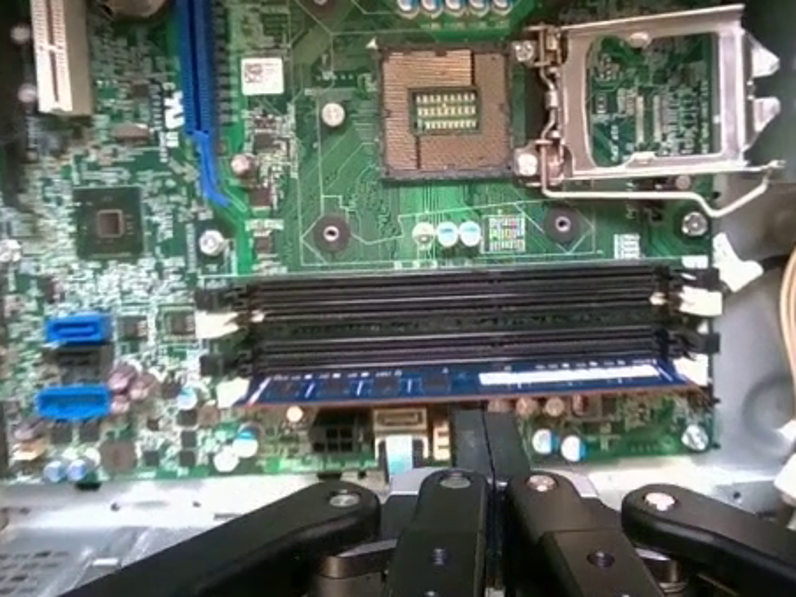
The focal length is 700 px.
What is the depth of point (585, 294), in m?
0.22
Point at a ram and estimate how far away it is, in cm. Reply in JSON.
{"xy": [469, 379], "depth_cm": 21.4}
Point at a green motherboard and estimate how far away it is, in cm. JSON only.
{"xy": [309, 43], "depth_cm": 22.1}
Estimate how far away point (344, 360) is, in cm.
22.5
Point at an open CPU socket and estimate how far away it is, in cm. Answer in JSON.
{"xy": [441, 110], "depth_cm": 22.3}
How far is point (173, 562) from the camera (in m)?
0.09
